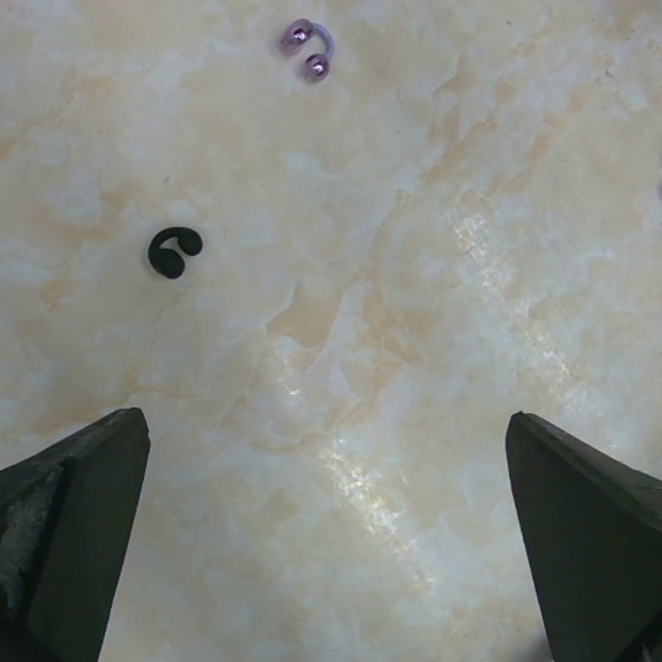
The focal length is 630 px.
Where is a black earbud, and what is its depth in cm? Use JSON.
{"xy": [168, 262], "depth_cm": 30.7}
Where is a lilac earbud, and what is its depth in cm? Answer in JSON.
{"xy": [300, 29], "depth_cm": 31.5}
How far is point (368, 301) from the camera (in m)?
0.32
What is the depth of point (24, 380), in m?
0.30
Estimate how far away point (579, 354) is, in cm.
33.8
